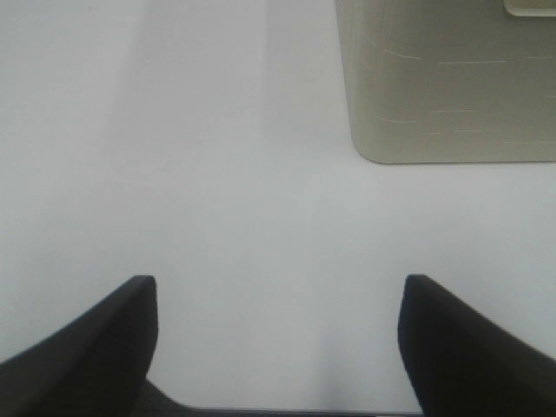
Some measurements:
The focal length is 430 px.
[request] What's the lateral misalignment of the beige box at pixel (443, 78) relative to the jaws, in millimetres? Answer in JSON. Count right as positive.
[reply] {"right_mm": 122}
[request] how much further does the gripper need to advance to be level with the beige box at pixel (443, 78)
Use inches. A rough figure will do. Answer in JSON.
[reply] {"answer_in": 9}
